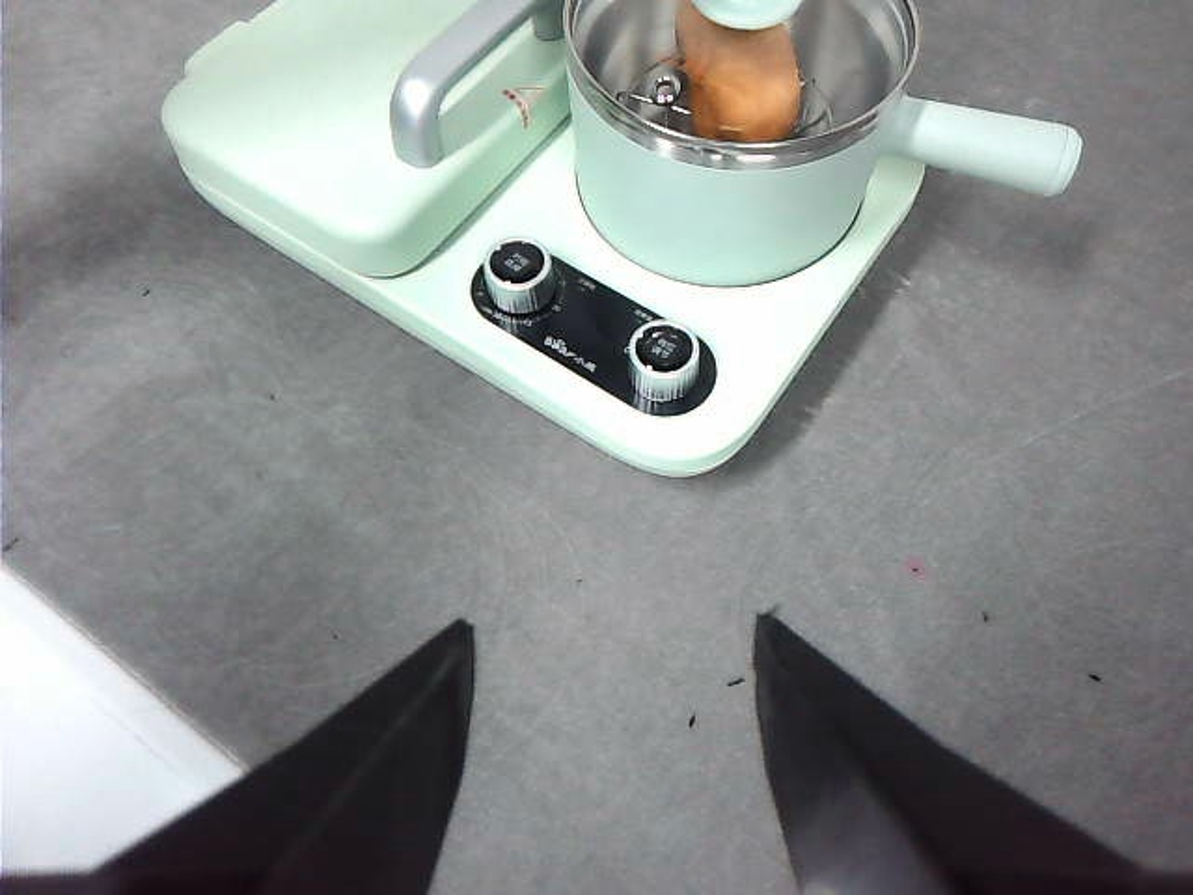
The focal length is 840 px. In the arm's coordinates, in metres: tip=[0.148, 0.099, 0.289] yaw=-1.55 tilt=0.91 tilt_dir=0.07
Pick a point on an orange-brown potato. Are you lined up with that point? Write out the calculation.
Orange-brown potato: pixel (746, 84)
Where the gripper would land if lowered vertically: (646, 842)
Gap right in the image: about 0.052 m
Gap up in the image: about 0.289 m
Image right, in the arm's axes = (cos(yaw), sin(yaw)) = (cos(-1.55), sin(-1.55)) = (0.021, -1.000)
Image up, in the arm's axes = (-sin(yaw), cos(yaw)) = (1.000, 0.021)
Move = gap right * image right + gap up * image up = 0.052 * (0.021, -1.000) + 0.289 * (1.000, 0.021) = (0.290, -0.046) m
Goal = tip + move = (0.148, 0.099) + (0.290, -0.046) = (0.438, 0.053) m
Length of the move = sqrt(0.290^2 + (-0.046)^2) = 0.294 m
Lined up (within 0.02 m)? 0.294 >= 0.02, so no
